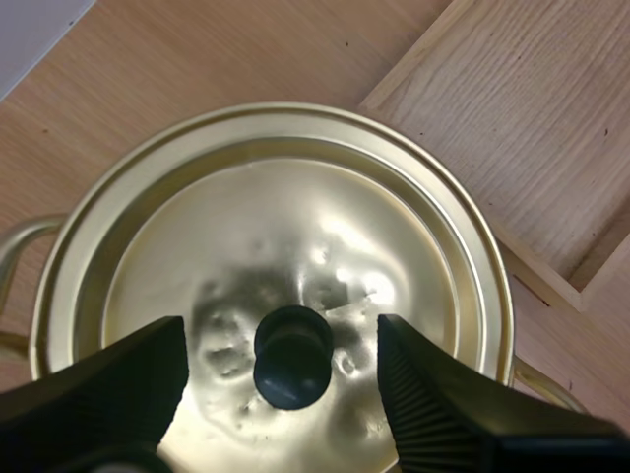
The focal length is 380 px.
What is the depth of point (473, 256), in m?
0.143
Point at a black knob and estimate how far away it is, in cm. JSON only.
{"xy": [292, 355], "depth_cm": 11.3}
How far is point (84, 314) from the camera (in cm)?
13.1
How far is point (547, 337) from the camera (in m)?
0.223
